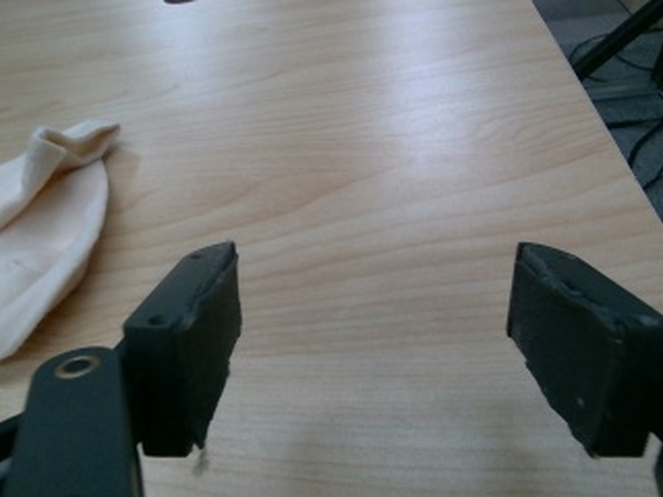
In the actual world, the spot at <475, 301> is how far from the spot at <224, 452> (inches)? 3.4 inches.
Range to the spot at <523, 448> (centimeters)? 11.3 centimeters.
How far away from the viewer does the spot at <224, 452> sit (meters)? 0.125 meters.
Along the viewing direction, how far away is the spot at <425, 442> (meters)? 0.118 meters.
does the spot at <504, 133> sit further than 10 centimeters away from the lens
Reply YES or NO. YES.
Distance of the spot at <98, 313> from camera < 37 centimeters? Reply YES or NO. YES.
